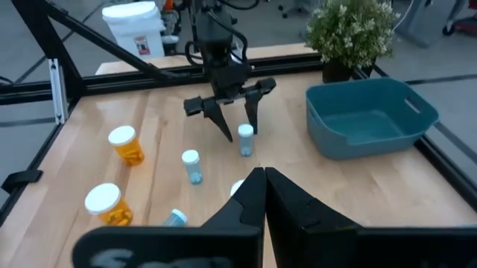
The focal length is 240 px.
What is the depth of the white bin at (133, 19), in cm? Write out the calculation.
Actual span ≈ 42.3 cm
Edges: (113, 34), (164, 27)
Apparent span = sqrt((164 - 113)^2 + (34 - 27)^2) = 51 px
Depth = focal length * actual span / apparent span = 240 * 42.3 / 51 = 199.1 cm
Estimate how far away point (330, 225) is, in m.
0.057
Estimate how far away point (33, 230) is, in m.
0.365
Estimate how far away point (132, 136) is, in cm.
41.6
